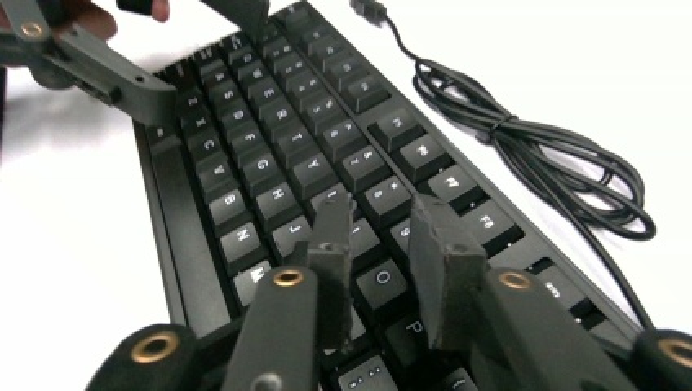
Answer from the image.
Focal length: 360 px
Is the surface at (165, 230) out past 30 cm from the camera? no
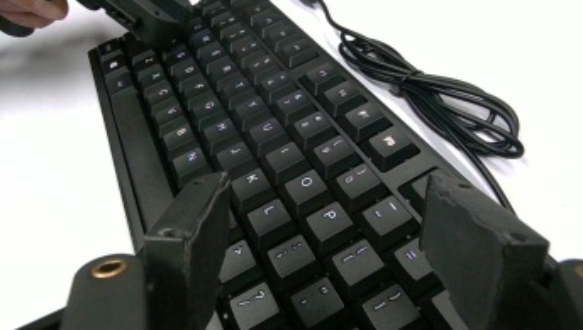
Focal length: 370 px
Is the surface at (516, 127) out past 40 cm from the camera? no
